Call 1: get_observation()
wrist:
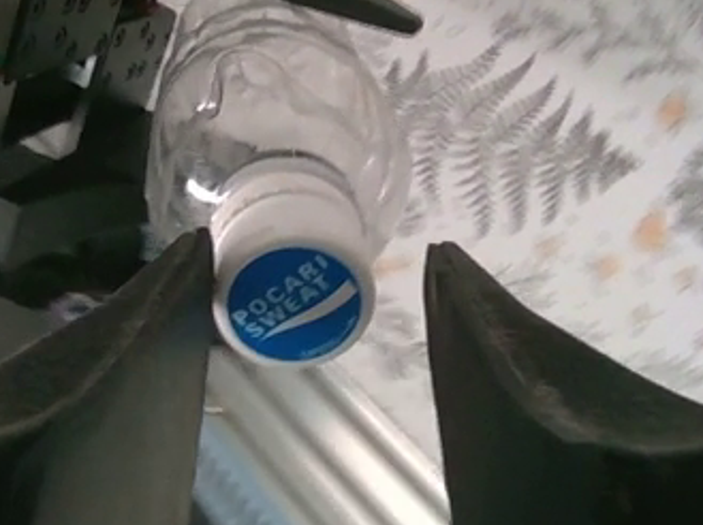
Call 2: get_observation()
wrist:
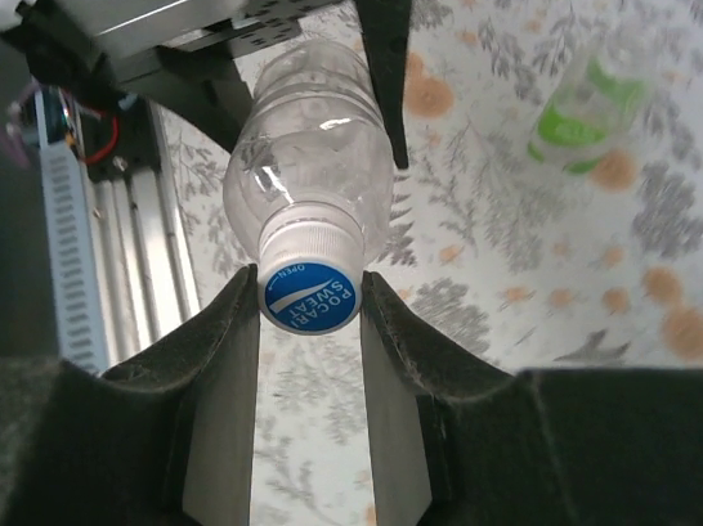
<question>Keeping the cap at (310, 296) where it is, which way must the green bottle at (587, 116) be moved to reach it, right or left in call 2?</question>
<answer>left</answer>
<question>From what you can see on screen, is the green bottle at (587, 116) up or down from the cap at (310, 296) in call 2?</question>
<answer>up</answer>
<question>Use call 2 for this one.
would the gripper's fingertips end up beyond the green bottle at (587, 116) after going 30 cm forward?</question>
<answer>yes</answer>
